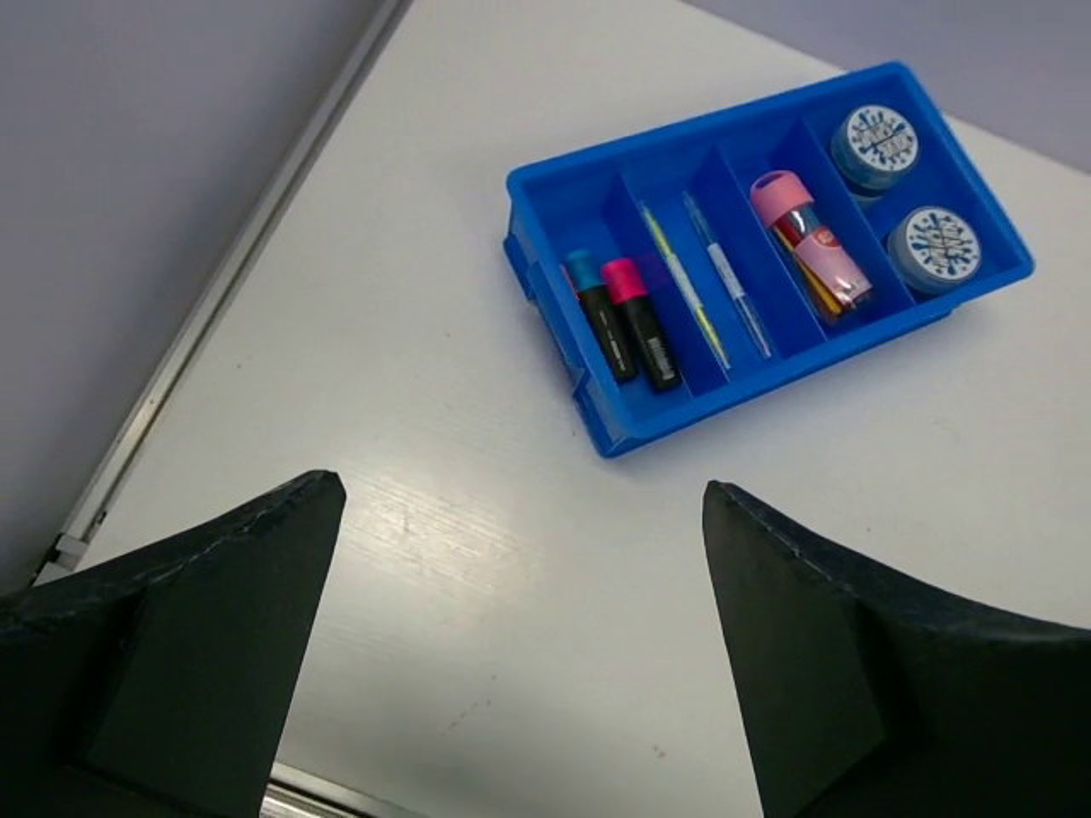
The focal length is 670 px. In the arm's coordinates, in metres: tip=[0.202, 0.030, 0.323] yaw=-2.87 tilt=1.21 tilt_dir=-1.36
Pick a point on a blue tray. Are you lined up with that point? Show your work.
Blue tray: at (573, 203)
Where the gripper would land if lowered straight down: (459, 589)
Offset right in the image ≈ 0.068 m
Offset up in the image ≈ 0.277 m
Image right, in the arm's axes = (cos(yaw), sin(yaw)) = (cos(-2.87), sin(-2.87)) = (-0.963, -0.268)
Image up, in the arm's axes = (-sin(yaw), cos(yaw)) = (0.268, -0.963)
Move = offset right × image right + offset up × image up = 0.068 × (-0.963, -0.268) + 0.277 × (0.268, -0.963) = (0.009, -0.285) m
Goal = tip + move = (0.202, 0.030) + (0.009, -0.285) = (0.211, -0.255) m
Length of the move = √(0.009² + (-0.285)²) = 0.285 m
Lined up (within 0.02 m)? 0.285 ≥ 0.02, so no
